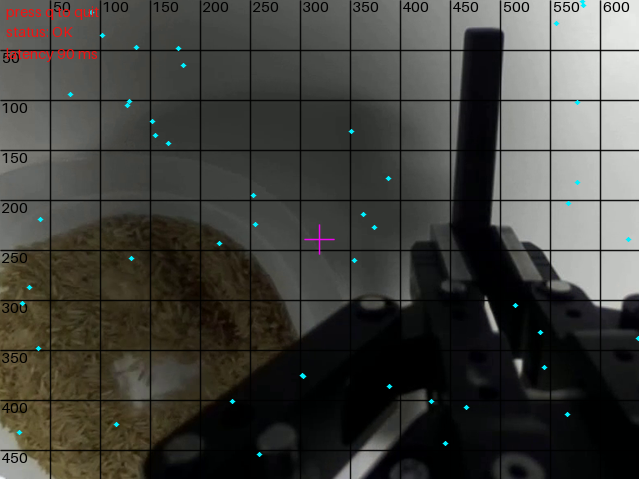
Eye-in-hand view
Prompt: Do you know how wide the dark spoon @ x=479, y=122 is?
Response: 0.4 inches

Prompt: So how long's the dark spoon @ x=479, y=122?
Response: 2.1 inches

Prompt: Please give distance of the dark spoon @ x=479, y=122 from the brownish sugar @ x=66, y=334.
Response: 9.5 inches

